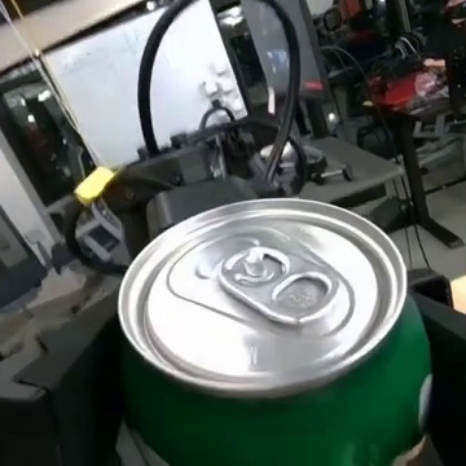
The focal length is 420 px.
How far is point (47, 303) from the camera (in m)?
3.307
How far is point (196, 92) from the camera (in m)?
3.009
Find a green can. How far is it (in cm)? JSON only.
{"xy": [276, 361], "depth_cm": 6.8}
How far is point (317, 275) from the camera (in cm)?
8.2
